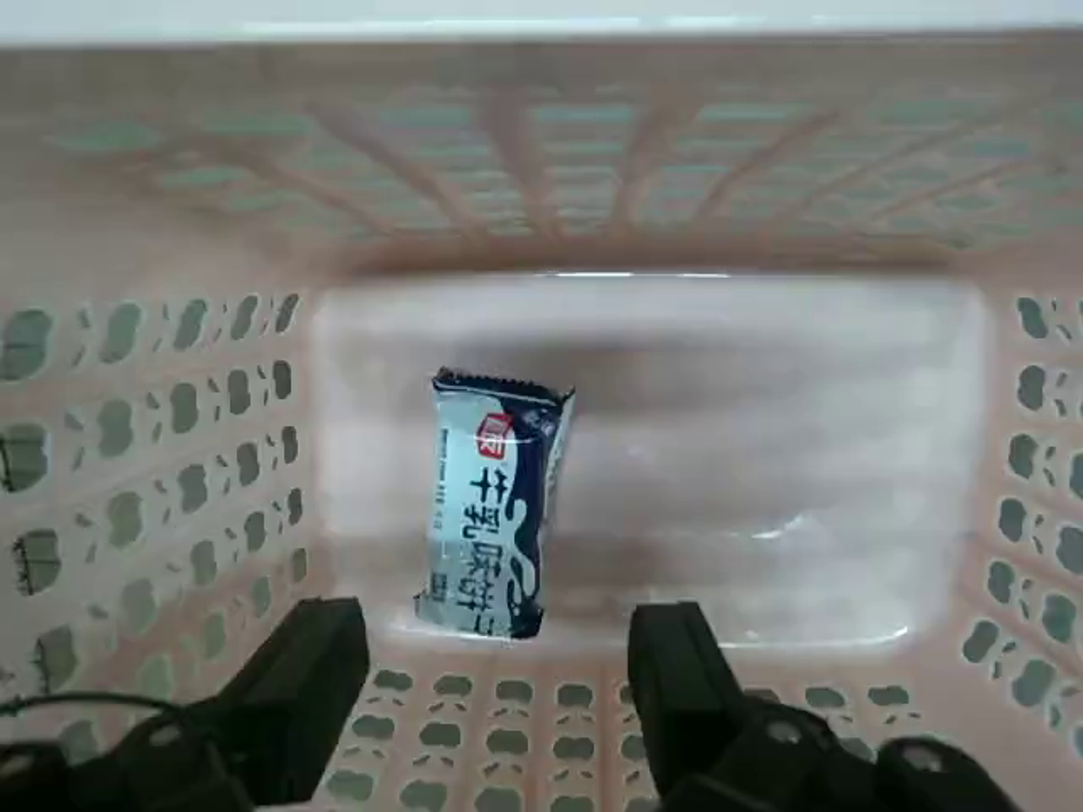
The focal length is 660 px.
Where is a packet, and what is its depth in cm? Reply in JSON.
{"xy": [493, 506], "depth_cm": 22.0}
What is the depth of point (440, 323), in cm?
23.0
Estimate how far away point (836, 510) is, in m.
0.24
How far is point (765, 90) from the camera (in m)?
0.08
